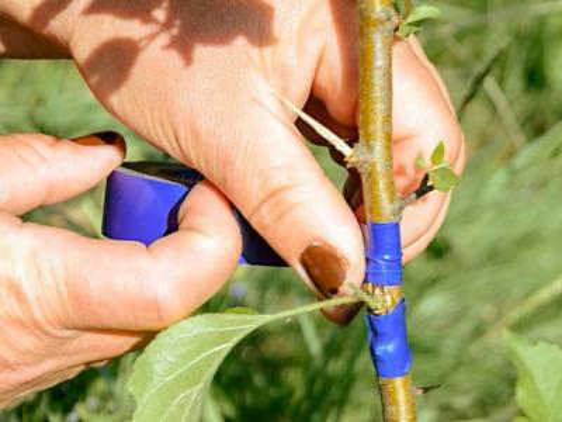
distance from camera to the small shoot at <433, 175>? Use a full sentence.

Measured from the camera, the small shoot at <433, 175> is 47.0 centimeters away.

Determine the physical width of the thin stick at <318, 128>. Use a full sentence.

The estimated width of the thin stick at <318, 128> is 0.2 centimeters.

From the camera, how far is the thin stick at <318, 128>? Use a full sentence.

The range from the camera to the thin stick at <318, 128> is 46.4 centimeters.

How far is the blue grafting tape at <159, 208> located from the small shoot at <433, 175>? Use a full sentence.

In the real scene, the blue grafting tape at <159, 208> and the small shoot at <433, 175> are separated by 11.9 centimeters, point to point.

